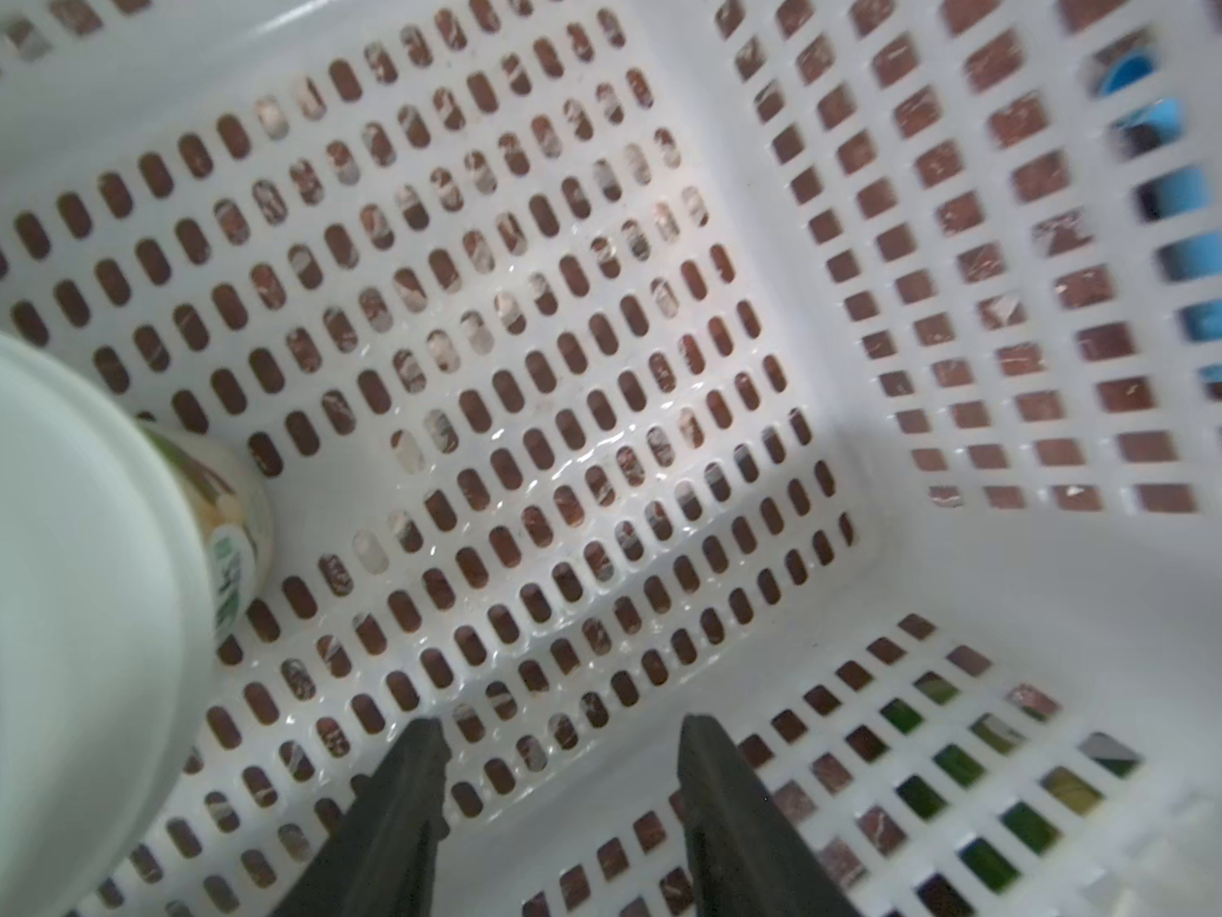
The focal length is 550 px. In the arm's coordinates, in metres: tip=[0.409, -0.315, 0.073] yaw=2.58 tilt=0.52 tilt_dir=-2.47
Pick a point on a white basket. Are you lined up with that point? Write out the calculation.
White basket: pixel (100, 54)
Going straight down, the gripper lands at: (526, 640)
Gap right in the image ≈ -0.090 m
Gap up in the image ≈ 0.124 m
Image right, in the arm's axes = (cos(yaw), sin(yaw)) = (cos(2.58), sin(2.58)) = (-0.846, 0.533)
Image up, in the arm's axes = (-sin(yaw), cos(yaw)) = (-0.533, -0.846)
Move = gap right × image right + gap up × image up = -0.090 × (-0.846, 0.533) + 0.124 × (-0.533, -0.846) = (0.010, -0.153) m
New position = tip + move = (0.409, -0.315) + (0.010, -0.153) = (0.419, -0.468) m
Length of the move = √(0.010² + (-0.153)²) = 0.153 m
Lined up (within 0.02 m)? 0.153 ≥ 0.02, so no
